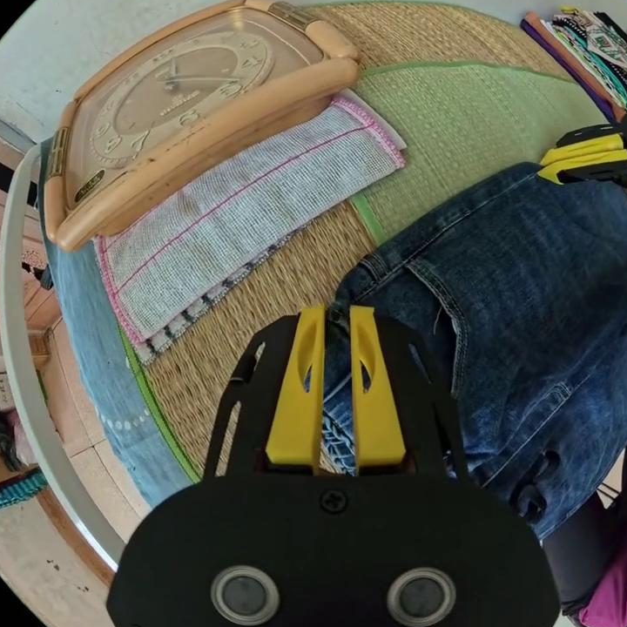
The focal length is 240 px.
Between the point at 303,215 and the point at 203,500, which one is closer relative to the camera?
the point at 203,500

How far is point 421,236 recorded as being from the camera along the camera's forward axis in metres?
0.234

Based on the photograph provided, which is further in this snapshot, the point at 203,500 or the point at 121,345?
the point at 121,345

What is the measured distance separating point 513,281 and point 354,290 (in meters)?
0.195

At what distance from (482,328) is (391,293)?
4.30 inches

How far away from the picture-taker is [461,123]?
254 mm

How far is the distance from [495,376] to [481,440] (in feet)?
0.223

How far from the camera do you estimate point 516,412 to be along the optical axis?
0.607ft

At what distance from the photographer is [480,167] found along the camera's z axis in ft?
0.824

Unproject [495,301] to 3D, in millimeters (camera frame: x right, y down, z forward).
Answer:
(199, -14, 223)

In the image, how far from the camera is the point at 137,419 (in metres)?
0.247

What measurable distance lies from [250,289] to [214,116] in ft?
0.573

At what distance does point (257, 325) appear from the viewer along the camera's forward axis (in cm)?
25.0

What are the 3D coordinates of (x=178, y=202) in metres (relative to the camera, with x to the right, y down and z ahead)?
(-0.156, -0.125, 0.240)

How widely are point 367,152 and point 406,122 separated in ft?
0.353

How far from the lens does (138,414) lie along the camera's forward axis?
0.810 feet

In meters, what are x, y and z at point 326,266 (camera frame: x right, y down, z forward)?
(0.013, -0.049, 0.252)

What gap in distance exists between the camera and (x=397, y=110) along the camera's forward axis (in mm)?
257

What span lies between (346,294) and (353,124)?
0.657 feet

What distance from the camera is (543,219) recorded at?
23.3 centimetres
